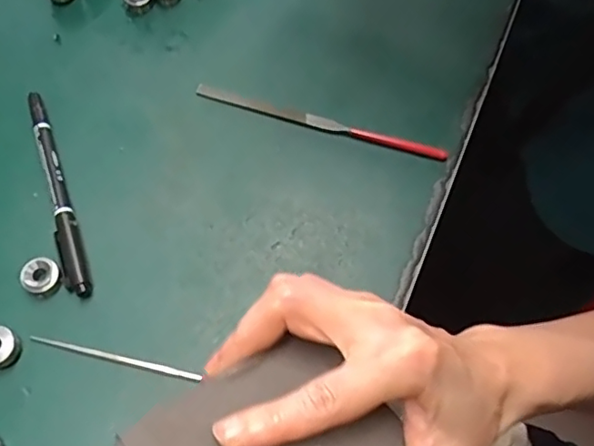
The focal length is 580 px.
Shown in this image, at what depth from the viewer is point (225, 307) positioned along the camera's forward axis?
0.307 m

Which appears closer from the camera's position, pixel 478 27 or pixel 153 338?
pixel 153 338

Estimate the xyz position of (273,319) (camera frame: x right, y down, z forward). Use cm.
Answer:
(-0.9, 3.7, 22.3)

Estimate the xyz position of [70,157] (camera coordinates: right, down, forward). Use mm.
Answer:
(-133, -39, 341)

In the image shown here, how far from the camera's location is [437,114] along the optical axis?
36.5 centimetres

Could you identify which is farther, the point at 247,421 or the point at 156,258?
the point at 156,258

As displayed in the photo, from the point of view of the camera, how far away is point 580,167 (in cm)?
43.0

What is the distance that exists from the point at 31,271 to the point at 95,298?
3.6 cm

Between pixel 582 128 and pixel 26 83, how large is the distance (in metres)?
0.368

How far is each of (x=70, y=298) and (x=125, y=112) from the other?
0.120 meters

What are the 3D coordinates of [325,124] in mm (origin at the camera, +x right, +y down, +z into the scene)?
(17, -59, 356)

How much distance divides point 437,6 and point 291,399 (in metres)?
0.311

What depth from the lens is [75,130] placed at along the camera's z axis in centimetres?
35.0

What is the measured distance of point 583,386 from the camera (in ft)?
0.856

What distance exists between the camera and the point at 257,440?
0.651 feet

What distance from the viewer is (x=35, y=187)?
33.5 centimetres

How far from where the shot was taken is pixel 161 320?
303 millimetres

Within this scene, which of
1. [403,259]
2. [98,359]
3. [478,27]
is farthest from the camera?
[478,27]

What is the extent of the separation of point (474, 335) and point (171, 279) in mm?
158

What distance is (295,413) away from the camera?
0.201 metres

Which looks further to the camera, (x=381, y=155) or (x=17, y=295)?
(x=381, y=155)

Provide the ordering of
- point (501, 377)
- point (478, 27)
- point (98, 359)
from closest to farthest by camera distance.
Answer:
point (501, 377) < point (98, 359) < point (478, 27)

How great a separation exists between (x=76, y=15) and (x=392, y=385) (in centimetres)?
32.9
